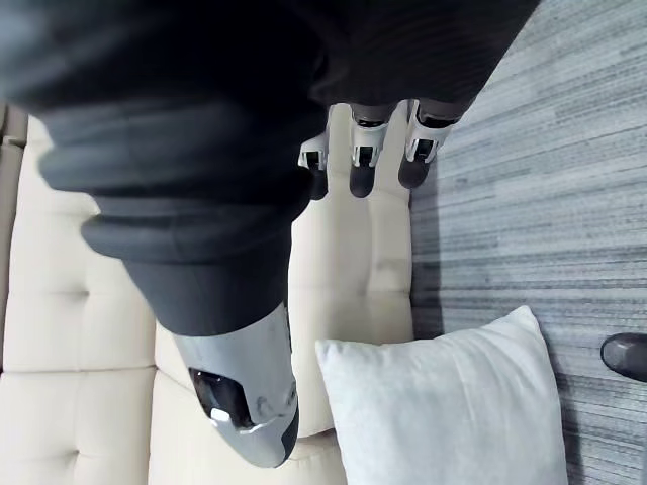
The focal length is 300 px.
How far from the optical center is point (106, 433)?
2.699 feet

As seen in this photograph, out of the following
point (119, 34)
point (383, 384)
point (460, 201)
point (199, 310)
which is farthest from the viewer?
point (460, 201)

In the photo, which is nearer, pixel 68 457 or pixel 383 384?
pixel 383 384

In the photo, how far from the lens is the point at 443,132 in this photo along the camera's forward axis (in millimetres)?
138

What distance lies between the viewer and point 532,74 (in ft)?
2.016

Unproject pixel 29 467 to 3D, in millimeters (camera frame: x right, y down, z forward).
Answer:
(-749, 559, 767)

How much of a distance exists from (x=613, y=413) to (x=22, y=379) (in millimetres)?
1284

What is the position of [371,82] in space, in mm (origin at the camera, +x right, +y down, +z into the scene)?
(13, -41, 72)

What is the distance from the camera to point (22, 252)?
0.829m

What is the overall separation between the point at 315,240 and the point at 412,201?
361 millimetres

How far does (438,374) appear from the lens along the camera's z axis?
46.2 centimetres

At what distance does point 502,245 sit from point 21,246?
1.210m

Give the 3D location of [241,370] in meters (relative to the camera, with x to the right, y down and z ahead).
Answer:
(-0.017, 0.027, 0.070)

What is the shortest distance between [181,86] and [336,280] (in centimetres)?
49.4

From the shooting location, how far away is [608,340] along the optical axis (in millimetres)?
484

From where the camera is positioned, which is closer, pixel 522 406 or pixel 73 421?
pixel 522 406

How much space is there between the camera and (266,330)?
0.231 ft

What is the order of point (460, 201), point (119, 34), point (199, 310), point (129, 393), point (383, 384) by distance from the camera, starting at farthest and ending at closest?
point (129, 393) > point (460, 201) > point (383, 384) > point (199, 310) > point (119, 34)

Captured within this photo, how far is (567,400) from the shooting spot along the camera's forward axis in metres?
0.499

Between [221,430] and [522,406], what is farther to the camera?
[522,406]

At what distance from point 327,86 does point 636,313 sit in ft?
2.160

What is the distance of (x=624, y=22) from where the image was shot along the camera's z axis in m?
0.515

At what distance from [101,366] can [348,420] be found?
0.784 metres
